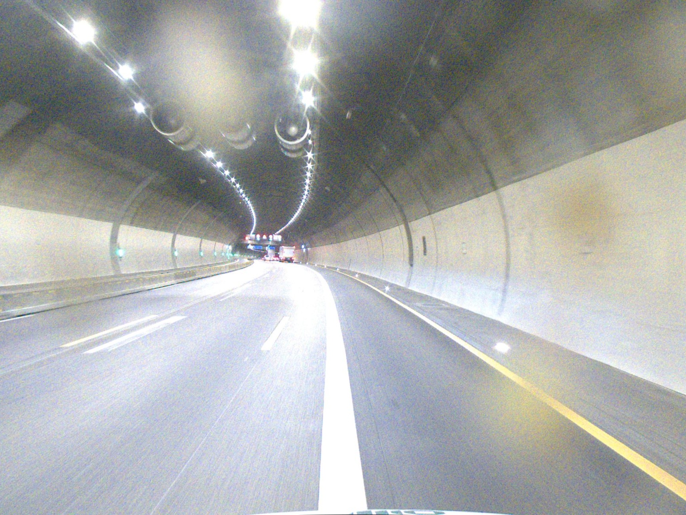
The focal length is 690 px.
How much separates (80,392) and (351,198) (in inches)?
1688

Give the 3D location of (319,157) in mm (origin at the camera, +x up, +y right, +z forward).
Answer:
(5867, -1436, 42822)

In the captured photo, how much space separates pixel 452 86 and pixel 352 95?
8743 millimetres

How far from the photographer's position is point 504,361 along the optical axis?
10025 millimetres

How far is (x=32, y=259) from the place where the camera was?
29.9 m

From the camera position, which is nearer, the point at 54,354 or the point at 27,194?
the point at 54,354

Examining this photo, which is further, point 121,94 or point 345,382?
point 121,94

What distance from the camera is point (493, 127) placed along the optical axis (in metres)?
14.4

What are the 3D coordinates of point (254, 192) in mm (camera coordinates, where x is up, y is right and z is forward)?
(6755, -9583, 75242)

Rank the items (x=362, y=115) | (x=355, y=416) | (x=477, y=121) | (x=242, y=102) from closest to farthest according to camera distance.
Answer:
1. (x=355, y=416)
2. (x=477, y=121)
3. (x=362, y=115)
4. (x=242, y=102)

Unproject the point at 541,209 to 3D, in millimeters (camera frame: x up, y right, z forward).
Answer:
(901, 3942, 13668)

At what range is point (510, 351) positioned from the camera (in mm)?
10613

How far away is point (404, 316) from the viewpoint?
17.0m

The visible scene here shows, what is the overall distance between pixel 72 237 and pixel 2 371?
27376mm

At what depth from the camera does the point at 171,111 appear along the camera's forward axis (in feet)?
98.4

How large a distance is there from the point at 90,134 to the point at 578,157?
23.3 meters

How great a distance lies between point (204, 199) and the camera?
63125mm

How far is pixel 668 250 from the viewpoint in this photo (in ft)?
28.7

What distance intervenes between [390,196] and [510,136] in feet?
66.7

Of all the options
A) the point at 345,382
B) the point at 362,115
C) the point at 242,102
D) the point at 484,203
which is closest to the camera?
the point at 345,382

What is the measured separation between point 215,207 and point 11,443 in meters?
68.7

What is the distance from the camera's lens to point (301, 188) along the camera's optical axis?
68197 mm

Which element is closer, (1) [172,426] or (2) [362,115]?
(1) [172,426]
